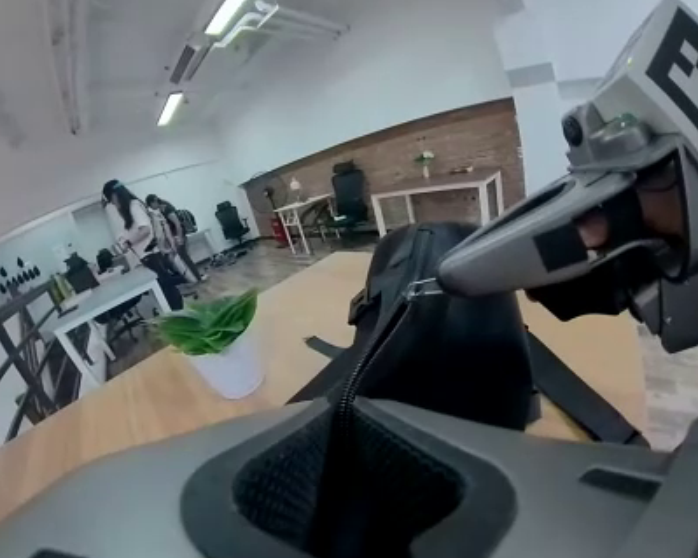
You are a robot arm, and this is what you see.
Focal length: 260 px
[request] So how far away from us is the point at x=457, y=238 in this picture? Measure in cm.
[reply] 19.7
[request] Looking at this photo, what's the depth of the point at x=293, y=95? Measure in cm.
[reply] 340.2
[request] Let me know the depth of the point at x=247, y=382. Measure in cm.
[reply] 34.8
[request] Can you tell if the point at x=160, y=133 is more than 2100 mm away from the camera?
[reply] Yes.
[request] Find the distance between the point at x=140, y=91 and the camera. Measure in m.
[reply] 3.109
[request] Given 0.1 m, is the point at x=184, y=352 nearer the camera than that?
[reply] No.
